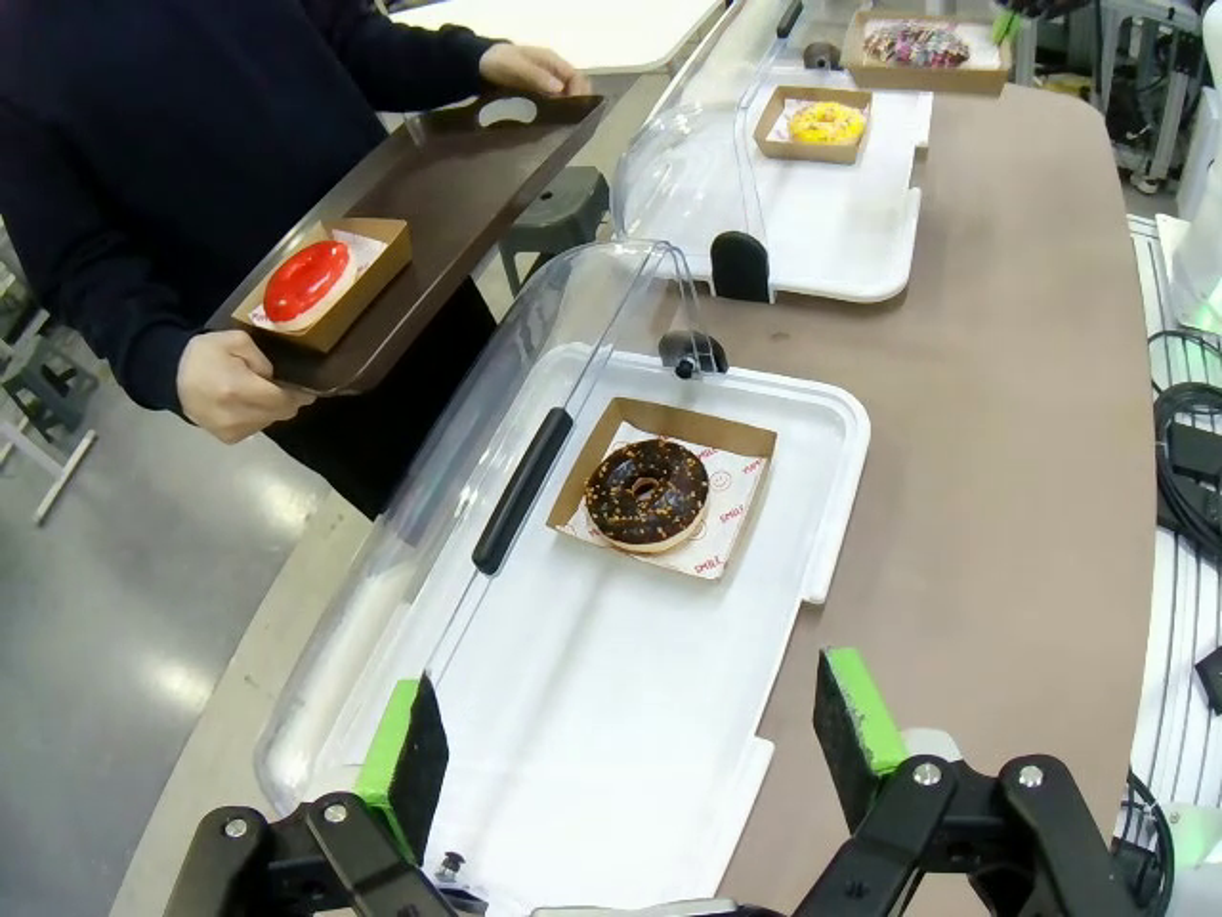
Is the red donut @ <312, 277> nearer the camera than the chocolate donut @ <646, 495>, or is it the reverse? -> The red donut.
